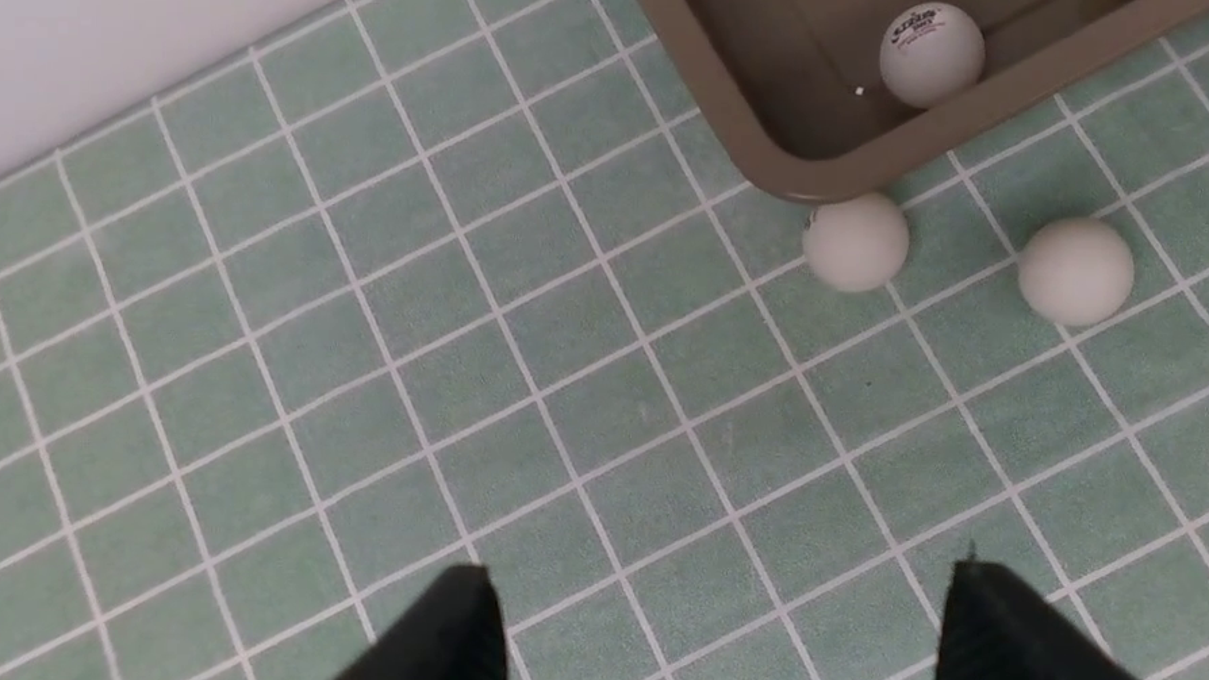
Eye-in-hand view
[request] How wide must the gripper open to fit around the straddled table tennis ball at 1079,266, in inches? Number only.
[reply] 1.5
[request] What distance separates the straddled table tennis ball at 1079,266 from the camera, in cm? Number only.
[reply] 43.5
